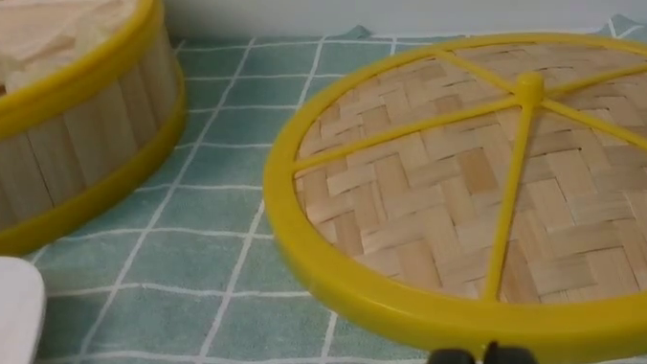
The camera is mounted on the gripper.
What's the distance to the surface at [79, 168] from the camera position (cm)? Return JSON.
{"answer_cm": 42.5}
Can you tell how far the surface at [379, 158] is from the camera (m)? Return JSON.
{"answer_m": 0.401}
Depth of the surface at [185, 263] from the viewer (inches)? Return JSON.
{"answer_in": 15.6}
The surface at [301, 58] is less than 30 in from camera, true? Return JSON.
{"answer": true}
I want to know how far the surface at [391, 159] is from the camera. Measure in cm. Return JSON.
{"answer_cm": 39.6}
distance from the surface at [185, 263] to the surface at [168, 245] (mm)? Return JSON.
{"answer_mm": 16}
